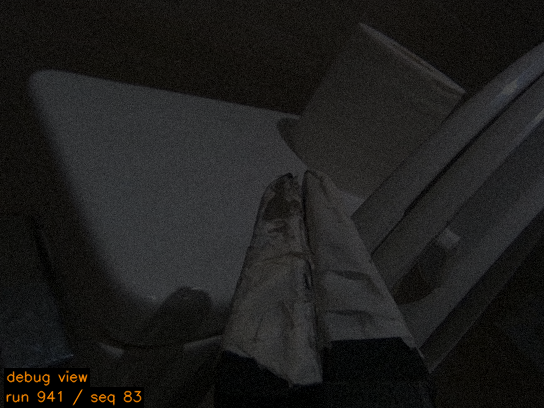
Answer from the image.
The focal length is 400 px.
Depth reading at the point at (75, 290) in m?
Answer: 0.174
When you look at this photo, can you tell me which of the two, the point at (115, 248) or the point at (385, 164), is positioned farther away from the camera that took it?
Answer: point at (385, 164)
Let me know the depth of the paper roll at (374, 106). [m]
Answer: 0.277
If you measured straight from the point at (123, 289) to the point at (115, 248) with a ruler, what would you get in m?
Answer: 0.018
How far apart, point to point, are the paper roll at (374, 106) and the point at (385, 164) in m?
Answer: 0.048
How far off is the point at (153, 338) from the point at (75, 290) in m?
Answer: 0.044
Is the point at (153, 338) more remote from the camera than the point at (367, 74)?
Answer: no
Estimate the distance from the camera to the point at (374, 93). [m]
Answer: 0.272
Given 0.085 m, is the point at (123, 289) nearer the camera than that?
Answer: no
